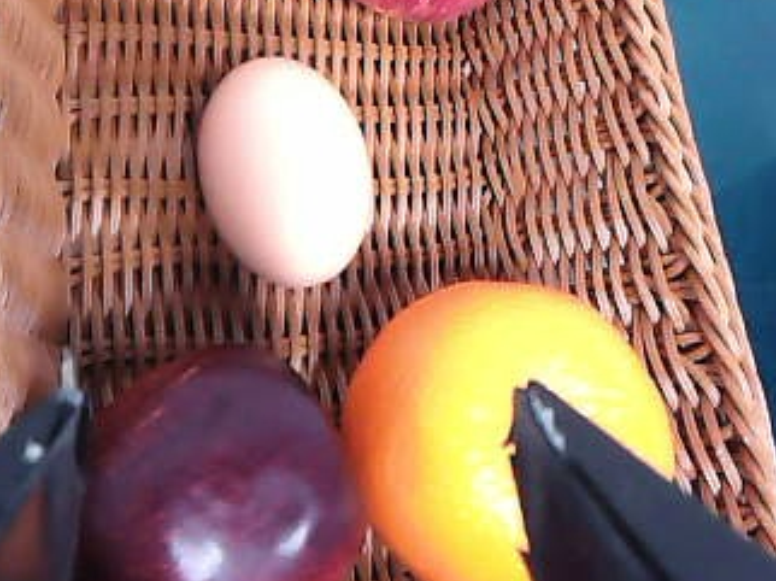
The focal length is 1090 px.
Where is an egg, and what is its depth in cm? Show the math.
Position in the image: (285, 169)
Edges: (261, 60), (311, 285)
Size in the image = sqrt((311 - 261)^2 + (285 - 60)^2) = 230 px
Real size: about 5.9 cm
Depth = focal length * real size / size in the image = 1090 * 5.9 / 230 = 28.0 cm
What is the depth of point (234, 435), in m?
0.217
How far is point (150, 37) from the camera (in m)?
0.309
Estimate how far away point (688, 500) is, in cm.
9.9
